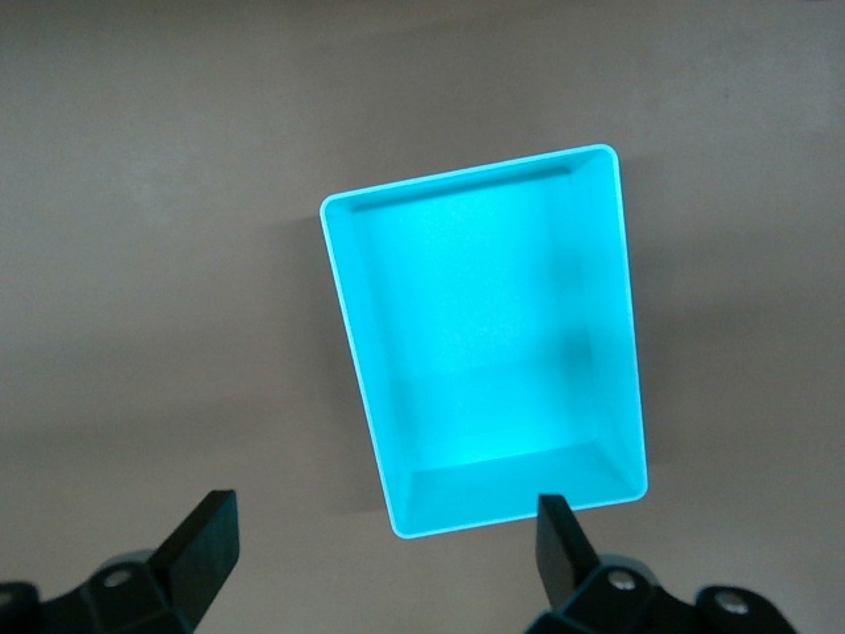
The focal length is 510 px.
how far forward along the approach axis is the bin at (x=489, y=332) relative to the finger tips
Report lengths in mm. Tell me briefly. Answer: Roughly 316 mm.
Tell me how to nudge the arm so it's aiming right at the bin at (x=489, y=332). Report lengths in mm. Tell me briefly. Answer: Roughly 73 mm to the right and 11 mm up.
